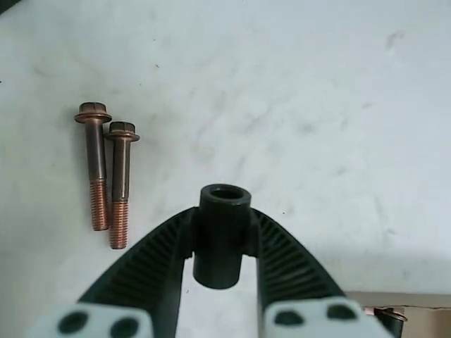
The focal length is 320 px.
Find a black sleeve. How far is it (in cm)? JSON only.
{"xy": [223, 204], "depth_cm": 11.8}
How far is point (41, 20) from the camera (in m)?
0.21
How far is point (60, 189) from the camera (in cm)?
19.2
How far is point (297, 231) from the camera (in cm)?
23.0
